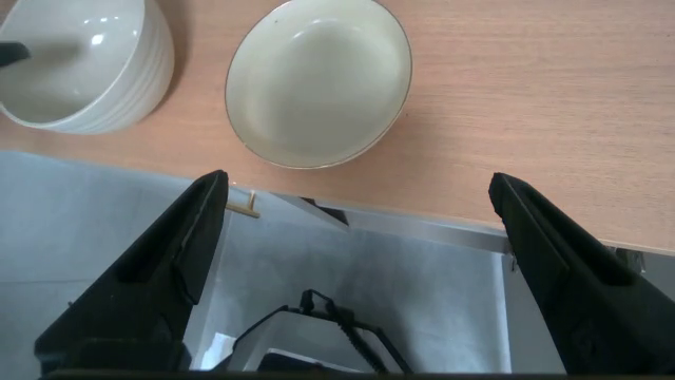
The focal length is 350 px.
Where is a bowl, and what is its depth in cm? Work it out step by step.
Location: (320, 74)
Endpoints: (226, 84), (409, 84)
Size in the image = 409 - 226 = 183 px
Physical size ≈ 13.5 cm
Distance from the camera = focal length · physical size / size in the image = 350 · 13.5 / 183 = 25.8 cm
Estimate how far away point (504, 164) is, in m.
0.21
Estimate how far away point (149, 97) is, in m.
0.27
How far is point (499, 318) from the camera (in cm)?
87.3
